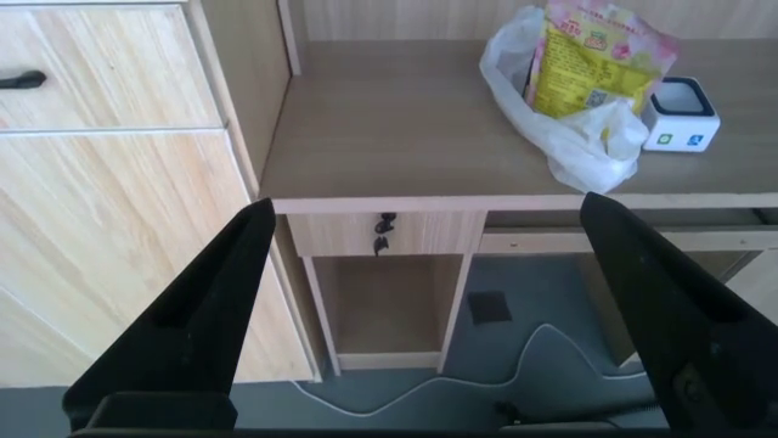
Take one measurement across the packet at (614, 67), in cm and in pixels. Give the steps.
True size ≈ 16.2 cm
Edge pixels: (537, 48), (662, 79)
Size in pixels = √((662 - 537)² + (79 - 48)²) = 129 px
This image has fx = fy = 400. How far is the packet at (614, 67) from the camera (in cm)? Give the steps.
Depth = focal length × true size / size in pixels = 400 × 16.2 / 129 = 50.2 cm
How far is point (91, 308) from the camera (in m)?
0.693
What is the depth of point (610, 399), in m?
1.020
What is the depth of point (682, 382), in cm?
8.4
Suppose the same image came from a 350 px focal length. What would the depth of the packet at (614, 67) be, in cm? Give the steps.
Depth = focal length × true size / size in pixels = 350 × 16.2 / 129 = 44.0 cm
